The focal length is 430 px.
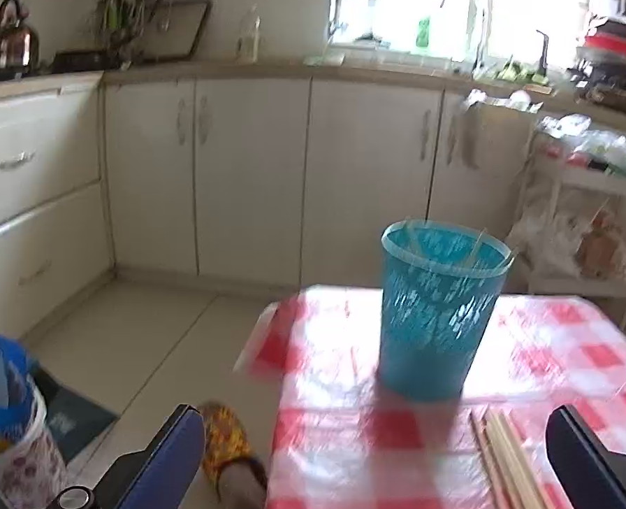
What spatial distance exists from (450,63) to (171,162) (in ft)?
3.661

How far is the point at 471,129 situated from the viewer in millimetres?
1033

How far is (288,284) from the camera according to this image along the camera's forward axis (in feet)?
4.707

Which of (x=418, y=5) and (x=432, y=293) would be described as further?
(x=418, y=5)

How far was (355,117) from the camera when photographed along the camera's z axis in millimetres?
1185

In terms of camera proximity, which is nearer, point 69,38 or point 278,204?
point 278,204

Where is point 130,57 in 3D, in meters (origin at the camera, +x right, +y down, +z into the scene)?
(-0.800, -0.840, 1.587)

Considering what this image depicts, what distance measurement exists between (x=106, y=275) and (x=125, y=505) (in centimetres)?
163.5

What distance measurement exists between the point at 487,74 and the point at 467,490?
146.4cm

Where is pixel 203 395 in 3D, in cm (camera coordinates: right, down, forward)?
(-28.8, 35.2, 103.7)

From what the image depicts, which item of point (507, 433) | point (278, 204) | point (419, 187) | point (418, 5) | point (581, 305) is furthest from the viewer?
point (418, 5)

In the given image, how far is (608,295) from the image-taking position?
0.950 m

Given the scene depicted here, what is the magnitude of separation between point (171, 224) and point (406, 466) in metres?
1.274

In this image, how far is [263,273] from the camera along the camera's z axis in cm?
144.0

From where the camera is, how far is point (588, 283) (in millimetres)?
946

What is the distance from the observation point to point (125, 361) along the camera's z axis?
1139mm

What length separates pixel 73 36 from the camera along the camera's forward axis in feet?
5.279

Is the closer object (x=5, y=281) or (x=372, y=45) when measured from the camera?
(x=5, y=281)

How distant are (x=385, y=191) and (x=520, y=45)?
963mm

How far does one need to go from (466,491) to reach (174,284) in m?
1.386

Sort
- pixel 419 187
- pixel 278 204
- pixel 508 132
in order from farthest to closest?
pixel 278 204
pixel 419 187
pixel 508 132

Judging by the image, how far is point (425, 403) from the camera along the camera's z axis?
0.425 metres

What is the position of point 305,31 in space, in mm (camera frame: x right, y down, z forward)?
(-56, -917, 1604)
